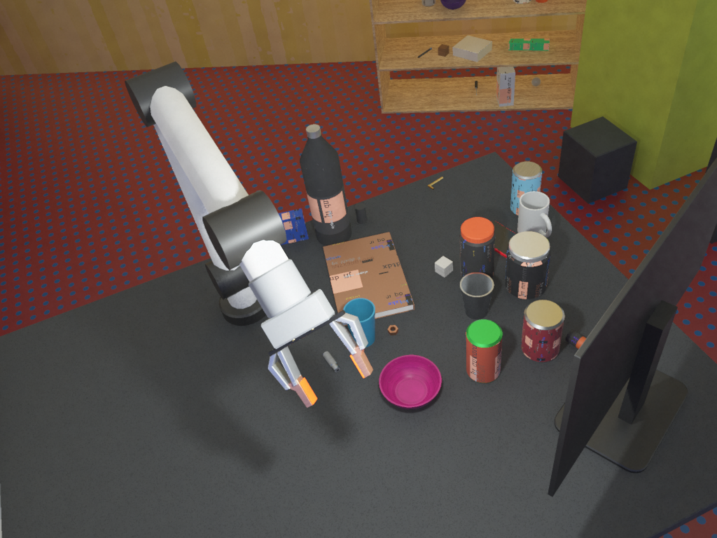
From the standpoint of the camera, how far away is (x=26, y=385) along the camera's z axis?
141.6 centimetres

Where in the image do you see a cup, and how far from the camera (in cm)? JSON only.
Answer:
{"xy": [476, 288], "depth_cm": 139.5}

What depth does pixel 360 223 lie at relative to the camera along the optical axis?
1645 mm

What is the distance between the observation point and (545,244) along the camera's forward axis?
52.94 inches

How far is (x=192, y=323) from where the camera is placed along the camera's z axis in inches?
58.38

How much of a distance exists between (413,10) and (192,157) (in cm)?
217.2

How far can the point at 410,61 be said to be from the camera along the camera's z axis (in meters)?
3.043

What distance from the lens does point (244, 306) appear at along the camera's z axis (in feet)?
4.739

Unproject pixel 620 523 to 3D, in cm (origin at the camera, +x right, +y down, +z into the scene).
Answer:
(42.4, 41.3, 106.8)

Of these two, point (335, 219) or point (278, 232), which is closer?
point (278, 232)

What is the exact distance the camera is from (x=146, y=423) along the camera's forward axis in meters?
1.312

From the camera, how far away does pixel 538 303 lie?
1262mm

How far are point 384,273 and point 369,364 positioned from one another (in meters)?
0.536

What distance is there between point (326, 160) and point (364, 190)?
1382 mm

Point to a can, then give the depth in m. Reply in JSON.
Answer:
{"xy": [524, 182], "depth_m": 1.514}

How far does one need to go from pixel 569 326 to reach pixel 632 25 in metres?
1.508

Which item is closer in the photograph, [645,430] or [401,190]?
[645,430]

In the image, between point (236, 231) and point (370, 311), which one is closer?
point (236, 231)

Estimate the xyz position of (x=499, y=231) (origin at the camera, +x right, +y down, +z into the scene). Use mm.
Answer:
(333, -89, 1556)
